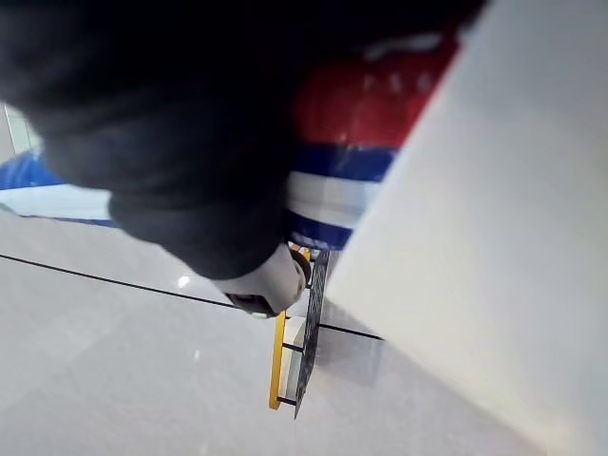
(1) I'm checking: the spot at <92, 294> further than 130 centimeters from the camera?
Solution: nope
(2) How far is it from the spot at <206, 179> over to the spot at <92, 294>?
Solution: 66.2 centimeters
(3) Let me know the depth of the spot at <478, 292>.
Solution: 6.9 centimeters
(4) What's the depth of the spot at <504, 217> in this frame?
Solution: 5.6 centimeters
